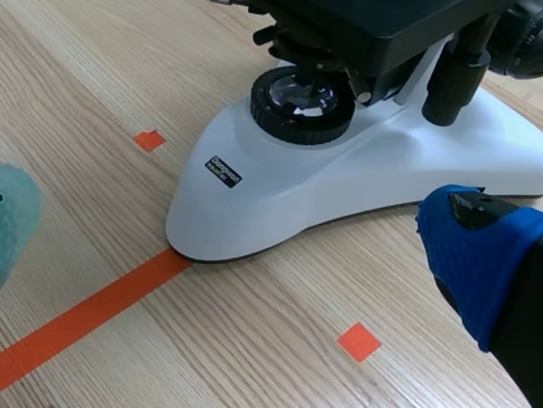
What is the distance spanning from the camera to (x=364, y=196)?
337 mm

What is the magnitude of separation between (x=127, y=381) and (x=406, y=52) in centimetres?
21.3

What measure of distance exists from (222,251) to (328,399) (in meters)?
0.102

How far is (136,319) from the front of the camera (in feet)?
0.965

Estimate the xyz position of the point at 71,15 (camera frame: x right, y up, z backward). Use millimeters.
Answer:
(-193, 182, -483)

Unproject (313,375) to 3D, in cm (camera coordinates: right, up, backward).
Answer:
(2.4, -9.6, -28.7)

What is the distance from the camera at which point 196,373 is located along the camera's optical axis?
10.98 inches

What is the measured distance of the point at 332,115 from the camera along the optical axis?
0.311 meters

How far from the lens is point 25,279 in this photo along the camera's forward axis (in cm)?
30.1

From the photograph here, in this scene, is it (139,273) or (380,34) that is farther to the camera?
(139,273)

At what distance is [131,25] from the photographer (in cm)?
48.4

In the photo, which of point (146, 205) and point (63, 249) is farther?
point (146, 205)

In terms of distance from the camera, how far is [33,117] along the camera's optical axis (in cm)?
38.8

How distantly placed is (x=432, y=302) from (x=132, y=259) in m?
0.192

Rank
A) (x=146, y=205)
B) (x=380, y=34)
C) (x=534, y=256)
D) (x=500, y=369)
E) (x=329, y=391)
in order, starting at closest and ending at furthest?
(x=534, y=256) → (x=380, y=34) → (x=329, y=391) → (x=500, y=369) → (x=146, y=205)

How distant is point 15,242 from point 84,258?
0.222 m

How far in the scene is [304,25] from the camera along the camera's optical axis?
199 mm

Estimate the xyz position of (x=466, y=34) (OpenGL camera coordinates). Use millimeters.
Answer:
(106, 91, -274)

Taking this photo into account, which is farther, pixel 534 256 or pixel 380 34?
pixel 380 34

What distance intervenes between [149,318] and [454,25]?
220mm

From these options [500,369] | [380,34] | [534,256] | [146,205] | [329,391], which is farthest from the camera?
[146,205]

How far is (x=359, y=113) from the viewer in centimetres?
33.3

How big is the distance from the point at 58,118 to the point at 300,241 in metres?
0.211
